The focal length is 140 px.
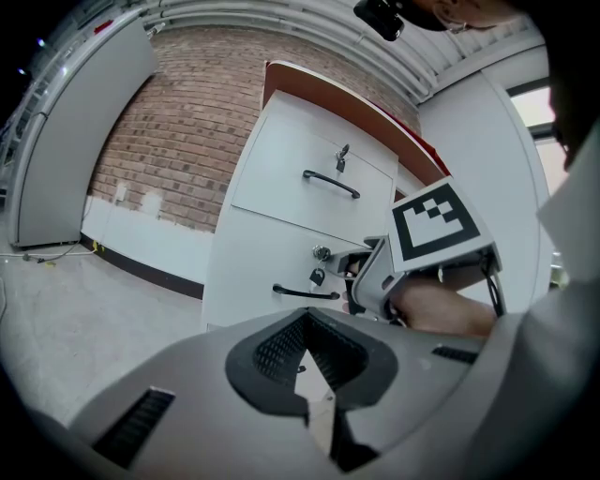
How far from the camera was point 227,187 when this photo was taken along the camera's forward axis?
2.298ft

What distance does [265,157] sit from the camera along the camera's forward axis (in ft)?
0.680

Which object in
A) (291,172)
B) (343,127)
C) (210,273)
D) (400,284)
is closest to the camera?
(400,284)

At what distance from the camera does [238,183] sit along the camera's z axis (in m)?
0.199

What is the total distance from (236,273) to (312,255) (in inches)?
5.01

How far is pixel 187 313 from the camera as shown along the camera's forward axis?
585mm

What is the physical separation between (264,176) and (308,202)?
0.273 feet

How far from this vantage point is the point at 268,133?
205 mm

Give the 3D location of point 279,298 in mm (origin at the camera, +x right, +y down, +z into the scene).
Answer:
(-40, 100, 229)

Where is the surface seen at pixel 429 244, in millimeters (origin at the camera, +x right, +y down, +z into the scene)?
(78, 3, 70)

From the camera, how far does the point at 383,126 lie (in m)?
0.227

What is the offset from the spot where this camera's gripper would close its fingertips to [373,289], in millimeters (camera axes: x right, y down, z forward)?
(42, -18, -18)

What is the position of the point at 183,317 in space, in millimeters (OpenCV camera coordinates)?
(-651, 420, 575)

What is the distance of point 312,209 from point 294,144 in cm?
12.0

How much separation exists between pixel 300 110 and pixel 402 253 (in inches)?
11.92

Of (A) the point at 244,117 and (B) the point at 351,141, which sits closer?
(B) the point at 351,141

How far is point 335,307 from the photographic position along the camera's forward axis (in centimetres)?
26.1

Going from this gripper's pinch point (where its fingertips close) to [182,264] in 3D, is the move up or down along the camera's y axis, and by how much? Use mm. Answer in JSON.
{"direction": "down", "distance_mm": 80}

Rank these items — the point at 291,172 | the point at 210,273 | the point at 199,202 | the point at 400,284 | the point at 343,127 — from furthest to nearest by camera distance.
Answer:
the point at 199,202
the point at 343,127
the point at 291,172
the point at 210,273
the point at 400,284

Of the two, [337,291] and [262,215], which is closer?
[262,215]

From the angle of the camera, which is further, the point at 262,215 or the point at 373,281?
the point at 262,215

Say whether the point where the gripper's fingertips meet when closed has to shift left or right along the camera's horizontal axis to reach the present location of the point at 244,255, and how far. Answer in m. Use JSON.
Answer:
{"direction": "left", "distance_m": 0.099}

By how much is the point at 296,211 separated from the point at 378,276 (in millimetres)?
165

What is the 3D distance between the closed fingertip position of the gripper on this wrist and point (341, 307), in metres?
0.190

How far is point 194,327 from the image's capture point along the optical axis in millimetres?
599

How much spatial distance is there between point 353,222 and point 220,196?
729mm

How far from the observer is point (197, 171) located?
0.641 meters
